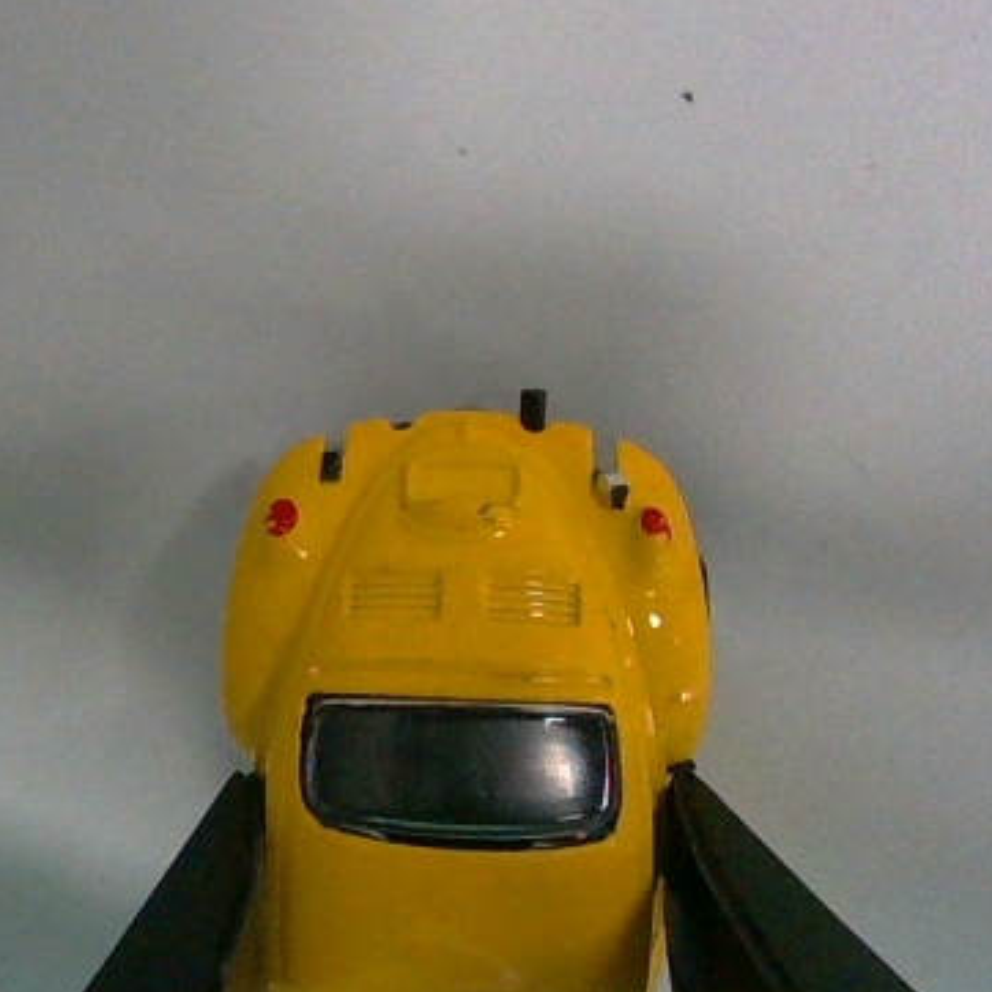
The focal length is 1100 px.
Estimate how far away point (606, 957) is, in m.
0.087
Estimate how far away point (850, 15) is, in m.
0.092
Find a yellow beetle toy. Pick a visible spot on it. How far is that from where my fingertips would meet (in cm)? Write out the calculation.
Where the fingertips would meet: at (440, 786), depth ≈ 10.2 cm
Yellow beetle toy: at (461, 790), depth ≈ 8.6 cm
Ahead = object depth − fingertip depth = 8.6 − 10.2 = -1.6 cm
Right of the fingertips ≈ 0.0 cm
Down from the fingertips ≈ -0.3 cm
Distance = √(ahead² + right² + down²) = √((-1.6)² + 0.0² + (-0.3)²) = 1.6 cm
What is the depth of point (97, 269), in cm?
12.2
